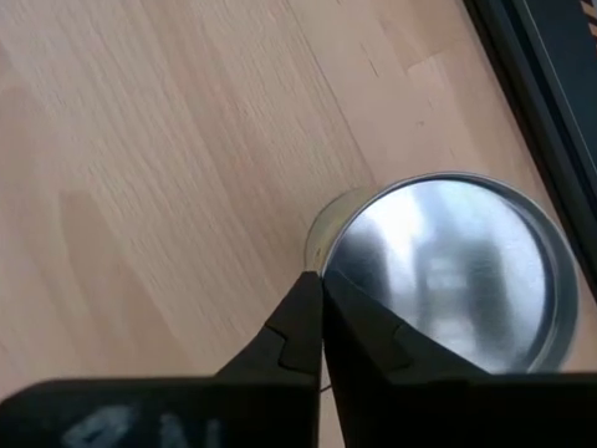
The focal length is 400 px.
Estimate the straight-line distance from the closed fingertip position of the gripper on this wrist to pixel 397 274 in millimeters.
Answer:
21

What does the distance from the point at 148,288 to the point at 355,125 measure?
14.6 centimetres

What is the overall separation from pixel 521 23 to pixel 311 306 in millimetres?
235

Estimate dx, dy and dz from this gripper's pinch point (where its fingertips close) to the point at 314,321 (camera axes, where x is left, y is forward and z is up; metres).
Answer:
(0.004, -0.035, 0.001)

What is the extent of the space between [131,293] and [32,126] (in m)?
0.09

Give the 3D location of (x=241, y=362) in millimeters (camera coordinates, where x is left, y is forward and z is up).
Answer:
(8, 60, -21)

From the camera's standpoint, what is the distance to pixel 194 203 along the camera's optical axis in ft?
0.63

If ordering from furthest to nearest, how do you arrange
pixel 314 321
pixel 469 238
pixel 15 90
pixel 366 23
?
1. pixel 366 23
2. pixel 15 90
3. pixel 469 238
4. pixel 314 321

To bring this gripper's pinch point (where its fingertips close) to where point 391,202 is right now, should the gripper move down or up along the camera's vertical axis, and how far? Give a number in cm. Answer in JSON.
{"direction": "up", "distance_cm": 2.5}

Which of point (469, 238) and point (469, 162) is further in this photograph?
point (469, 162)

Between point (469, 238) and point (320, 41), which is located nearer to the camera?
point (469, 238)

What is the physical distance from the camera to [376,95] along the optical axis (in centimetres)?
24.1

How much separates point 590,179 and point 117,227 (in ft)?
0.88

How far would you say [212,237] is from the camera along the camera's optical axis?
0.19 metres

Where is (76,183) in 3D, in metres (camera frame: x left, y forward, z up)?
(0.102, 0.183, 0.019)

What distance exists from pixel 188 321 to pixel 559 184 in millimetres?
235

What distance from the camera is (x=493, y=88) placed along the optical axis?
0.25 meters

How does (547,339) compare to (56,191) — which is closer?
(547,339)

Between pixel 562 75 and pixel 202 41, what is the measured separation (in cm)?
20.9

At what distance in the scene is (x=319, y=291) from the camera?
0.09 meters

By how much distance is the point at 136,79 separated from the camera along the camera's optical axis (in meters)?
0.18

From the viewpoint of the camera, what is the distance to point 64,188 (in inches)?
7.18

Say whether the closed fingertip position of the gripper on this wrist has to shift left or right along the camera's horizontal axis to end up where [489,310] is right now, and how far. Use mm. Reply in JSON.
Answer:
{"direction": "right", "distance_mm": 48}

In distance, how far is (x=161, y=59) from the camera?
182 mm

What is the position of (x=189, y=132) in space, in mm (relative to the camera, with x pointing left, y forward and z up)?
(51, 187, 42)

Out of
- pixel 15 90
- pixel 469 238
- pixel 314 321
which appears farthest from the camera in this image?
pixel 15 90

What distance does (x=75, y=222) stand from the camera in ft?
0.61
